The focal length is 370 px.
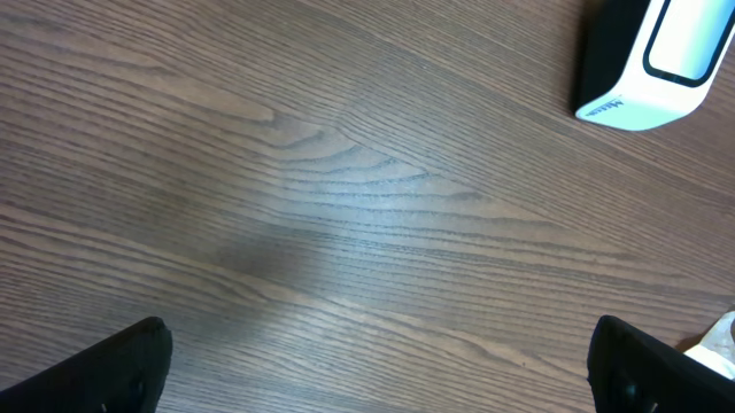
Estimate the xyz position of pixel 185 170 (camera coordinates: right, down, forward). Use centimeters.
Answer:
(-13.1, -2.7, 26.5)

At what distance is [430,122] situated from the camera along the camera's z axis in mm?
314

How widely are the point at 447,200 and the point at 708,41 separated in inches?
9.45

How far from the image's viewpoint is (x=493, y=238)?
0.328 meters

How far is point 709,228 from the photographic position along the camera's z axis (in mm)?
396

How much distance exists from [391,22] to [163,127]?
194 millimetres

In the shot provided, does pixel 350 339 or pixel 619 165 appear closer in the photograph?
pixel 350 339

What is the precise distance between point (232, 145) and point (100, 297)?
13.7 centimetres

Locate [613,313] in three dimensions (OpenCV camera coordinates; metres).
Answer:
(0.240, 0.104, 0.362)

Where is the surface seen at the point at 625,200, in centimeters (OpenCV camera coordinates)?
(25.4, -0.8, 36.7)

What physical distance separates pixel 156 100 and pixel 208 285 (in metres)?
0.136

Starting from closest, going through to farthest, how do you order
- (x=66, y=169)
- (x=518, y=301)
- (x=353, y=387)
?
(x=66, y=169) < (x=353, y=387) < (x=518, y=301)

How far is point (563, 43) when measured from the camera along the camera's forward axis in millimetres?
349

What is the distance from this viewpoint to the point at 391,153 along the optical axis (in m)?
0.305

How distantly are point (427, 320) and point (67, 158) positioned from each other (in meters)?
0.289

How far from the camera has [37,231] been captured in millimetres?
242

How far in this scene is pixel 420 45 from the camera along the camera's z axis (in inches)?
12.29

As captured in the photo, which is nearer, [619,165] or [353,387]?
[353,387]

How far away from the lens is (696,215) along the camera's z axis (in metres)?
0.391

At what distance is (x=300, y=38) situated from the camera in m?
0.287

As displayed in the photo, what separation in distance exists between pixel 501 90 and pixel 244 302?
10.99 inches

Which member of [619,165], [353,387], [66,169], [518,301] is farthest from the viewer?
[619,165]
